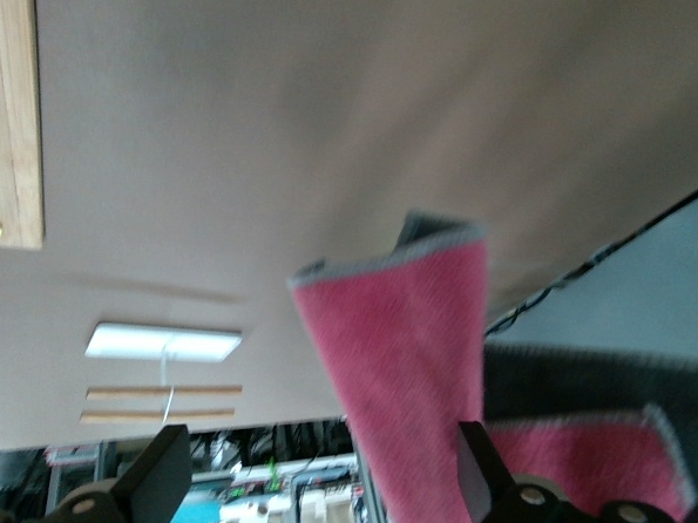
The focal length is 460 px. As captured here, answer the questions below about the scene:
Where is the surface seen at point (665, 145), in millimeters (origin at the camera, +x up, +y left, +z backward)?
(149, -407, -573)

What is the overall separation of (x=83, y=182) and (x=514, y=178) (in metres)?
0.490

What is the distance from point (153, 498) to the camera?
0.122 meters

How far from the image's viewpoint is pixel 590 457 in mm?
167

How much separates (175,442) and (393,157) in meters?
0.414

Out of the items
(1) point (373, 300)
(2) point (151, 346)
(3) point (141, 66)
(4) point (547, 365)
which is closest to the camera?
(1) point (373, 300)

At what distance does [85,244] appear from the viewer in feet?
1.742

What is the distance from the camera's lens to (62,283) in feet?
1.934

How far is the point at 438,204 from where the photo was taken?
1.942 feet

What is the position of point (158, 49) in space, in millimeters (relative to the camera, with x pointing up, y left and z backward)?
(164, 147, -350)

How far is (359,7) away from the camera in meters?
0.349

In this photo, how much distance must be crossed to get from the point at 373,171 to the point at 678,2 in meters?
0.317

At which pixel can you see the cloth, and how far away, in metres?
(405,367), 0.168 metres

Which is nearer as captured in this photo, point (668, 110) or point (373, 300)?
point (373, 300)

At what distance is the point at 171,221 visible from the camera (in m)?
0.524

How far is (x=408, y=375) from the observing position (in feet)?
0.550

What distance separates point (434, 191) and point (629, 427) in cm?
43.0

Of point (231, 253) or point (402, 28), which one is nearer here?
point (402, 28)
